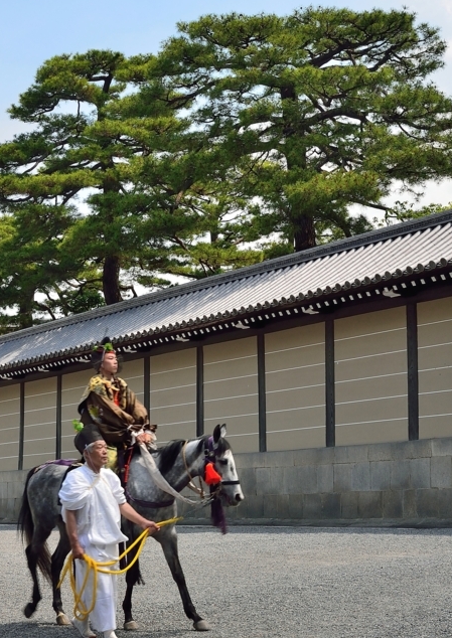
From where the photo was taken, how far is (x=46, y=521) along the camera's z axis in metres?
8.92

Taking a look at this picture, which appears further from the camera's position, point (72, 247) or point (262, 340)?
point (72, 247)

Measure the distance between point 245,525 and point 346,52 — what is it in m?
16.4

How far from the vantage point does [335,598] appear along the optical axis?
814 centimetres

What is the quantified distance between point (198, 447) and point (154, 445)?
1.62 feet

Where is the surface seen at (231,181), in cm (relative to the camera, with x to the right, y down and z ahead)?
(13, -366, 2835)

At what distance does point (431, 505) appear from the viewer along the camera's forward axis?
15139 mm

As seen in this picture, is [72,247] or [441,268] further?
[72,247]

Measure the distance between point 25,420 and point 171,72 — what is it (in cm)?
1113

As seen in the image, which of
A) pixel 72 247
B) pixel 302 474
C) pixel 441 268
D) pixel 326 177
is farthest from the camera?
pixel 72 247

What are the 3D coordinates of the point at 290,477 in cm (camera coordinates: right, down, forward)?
(106, 261, 1738)

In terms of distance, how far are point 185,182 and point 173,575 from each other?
21.6m

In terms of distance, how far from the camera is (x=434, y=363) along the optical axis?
51.2 ft

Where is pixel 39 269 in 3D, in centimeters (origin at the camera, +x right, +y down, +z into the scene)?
(-592, -158, 3369)

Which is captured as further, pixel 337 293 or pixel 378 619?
pixel 337 293

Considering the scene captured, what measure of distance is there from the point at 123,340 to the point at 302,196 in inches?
296

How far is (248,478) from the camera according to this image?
59.4 feet

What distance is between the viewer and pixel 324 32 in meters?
28.5

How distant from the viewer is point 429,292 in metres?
15.7

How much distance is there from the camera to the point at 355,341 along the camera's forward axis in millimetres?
16791

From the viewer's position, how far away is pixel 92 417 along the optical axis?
27.3ft

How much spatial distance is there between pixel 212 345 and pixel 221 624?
1216cm

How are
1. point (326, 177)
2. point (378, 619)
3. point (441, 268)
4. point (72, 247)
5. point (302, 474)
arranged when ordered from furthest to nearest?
point (72, 247) > point (326, 177) > point (302, 474) > point (441, 268) > point (378, 619)
